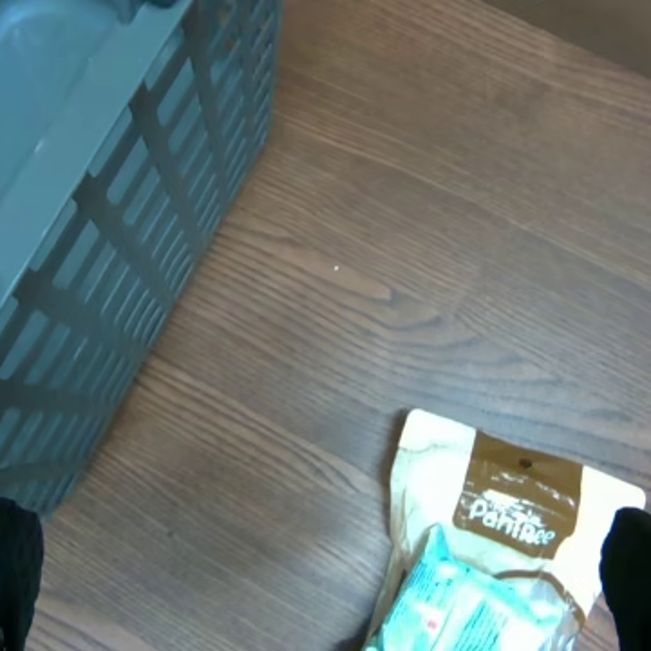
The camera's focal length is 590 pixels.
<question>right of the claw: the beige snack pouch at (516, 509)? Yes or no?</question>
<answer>yes</answer>
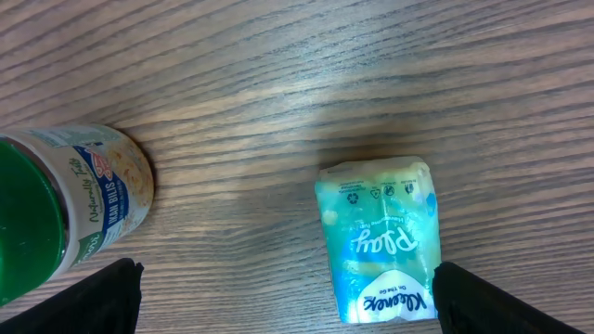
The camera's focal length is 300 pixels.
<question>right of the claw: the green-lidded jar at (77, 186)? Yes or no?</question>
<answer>no</answer>
